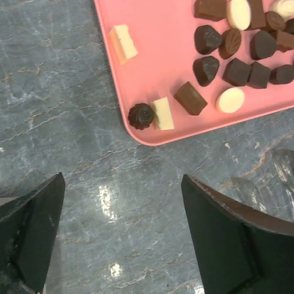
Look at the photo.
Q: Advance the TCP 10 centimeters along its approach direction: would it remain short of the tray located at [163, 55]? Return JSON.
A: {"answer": true}
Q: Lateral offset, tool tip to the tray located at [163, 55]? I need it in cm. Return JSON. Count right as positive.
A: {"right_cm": 4.7}
